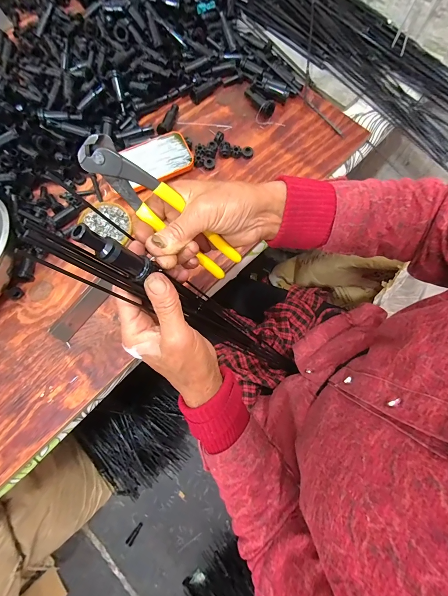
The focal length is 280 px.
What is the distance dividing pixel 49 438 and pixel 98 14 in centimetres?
75.4

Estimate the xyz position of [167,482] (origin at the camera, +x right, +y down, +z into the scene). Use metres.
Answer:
(-0.204, 0.668, 1.016)

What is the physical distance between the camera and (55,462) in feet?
2.697

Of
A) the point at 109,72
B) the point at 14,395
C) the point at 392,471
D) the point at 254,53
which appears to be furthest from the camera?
the point at 254,53

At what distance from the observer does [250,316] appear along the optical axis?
682mm

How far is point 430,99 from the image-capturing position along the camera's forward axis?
523 millimetres

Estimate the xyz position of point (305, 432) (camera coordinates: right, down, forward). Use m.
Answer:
(0.089, 0.147, 0.305)

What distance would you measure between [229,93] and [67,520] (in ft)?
3.942

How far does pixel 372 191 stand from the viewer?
287mm

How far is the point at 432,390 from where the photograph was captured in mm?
193

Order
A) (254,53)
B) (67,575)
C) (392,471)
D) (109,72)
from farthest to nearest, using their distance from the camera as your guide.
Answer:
1. (67,575)
2. (254,53)
3. (109,72)
4. (392,471)

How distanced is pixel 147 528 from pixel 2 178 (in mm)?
1160

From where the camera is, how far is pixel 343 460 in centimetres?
21.1

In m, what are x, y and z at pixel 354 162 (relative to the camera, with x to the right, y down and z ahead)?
(0.242, -0.252, 0.519)

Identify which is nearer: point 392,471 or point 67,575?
point 392,471

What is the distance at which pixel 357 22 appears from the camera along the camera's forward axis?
1.780 feet

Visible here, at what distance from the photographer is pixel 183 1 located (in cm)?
54.7

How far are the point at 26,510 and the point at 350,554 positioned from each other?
849 millimetres

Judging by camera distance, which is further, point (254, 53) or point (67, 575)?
point (67, 575)

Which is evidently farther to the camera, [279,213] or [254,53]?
[254,53]

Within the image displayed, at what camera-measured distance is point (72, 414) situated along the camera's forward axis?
1.277 ft

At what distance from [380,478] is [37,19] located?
0.909 meters

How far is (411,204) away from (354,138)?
281 mm
